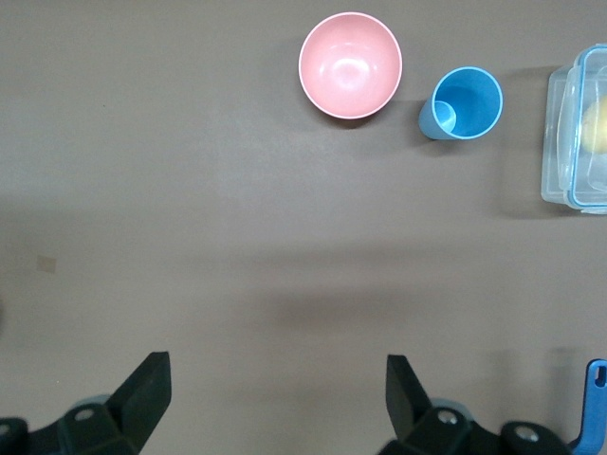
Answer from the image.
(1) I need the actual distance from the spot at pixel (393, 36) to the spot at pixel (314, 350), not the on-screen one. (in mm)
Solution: Around 463 millimetres.
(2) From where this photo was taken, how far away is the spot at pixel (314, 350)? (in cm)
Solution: Approximately 57.5 centimetres.
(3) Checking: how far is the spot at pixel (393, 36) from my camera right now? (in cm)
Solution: The camera is 47.4 centimetres from the spot at pixel (393, 36).
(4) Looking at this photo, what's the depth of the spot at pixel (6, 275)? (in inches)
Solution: 22.5 inches or so.
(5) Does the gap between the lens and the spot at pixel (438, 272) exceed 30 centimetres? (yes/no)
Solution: Yes.
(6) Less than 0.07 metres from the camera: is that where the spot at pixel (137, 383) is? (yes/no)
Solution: No.
